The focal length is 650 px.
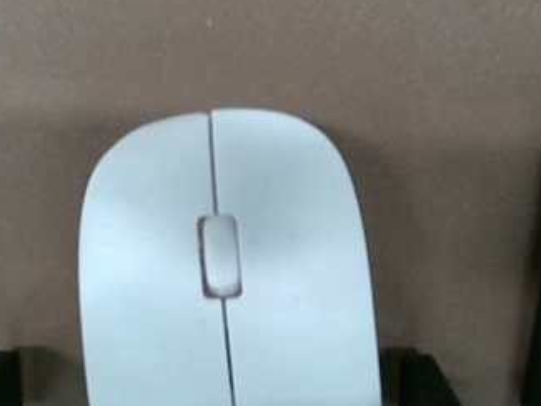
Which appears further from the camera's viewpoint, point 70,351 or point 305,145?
point 70,351

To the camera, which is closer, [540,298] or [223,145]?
[223,145]

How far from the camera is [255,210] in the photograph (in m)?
0.124

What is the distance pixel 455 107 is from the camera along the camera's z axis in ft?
0.451

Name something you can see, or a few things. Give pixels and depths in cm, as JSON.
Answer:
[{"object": "mouse", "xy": [227, 308], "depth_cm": 12.6}]

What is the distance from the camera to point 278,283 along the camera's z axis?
0.126 meters

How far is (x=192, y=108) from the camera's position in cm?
13.7

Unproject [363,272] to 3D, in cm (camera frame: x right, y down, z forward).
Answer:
(1.8, 1.3, 12.7)

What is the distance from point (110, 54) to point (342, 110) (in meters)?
0.051

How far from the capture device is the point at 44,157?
0.138m

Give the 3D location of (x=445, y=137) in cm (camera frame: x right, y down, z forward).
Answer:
(3.7, -1.4, 13.9)

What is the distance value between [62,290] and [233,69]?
0.062 m

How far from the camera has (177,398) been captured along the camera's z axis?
129 millimetres

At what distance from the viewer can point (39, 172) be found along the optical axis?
0.138 metres

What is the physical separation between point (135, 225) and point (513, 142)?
0.267 ft

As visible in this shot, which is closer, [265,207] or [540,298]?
[265,207]

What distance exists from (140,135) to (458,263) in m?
0.074

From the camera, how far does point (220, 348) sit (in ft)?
0.417
